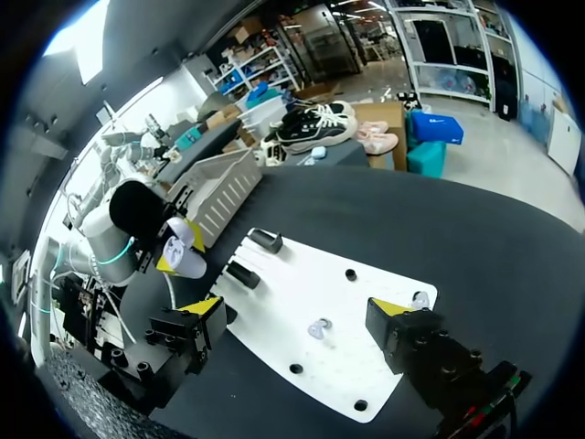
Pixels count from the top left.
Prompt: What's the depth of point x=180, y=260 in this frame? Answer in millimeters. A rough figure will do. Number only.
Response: 137

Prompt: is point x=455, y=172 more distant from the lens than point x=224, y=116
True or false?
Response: False.

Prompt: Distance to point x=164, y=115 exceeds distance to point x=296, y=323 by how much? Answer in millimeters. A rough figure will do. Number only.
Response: 2928

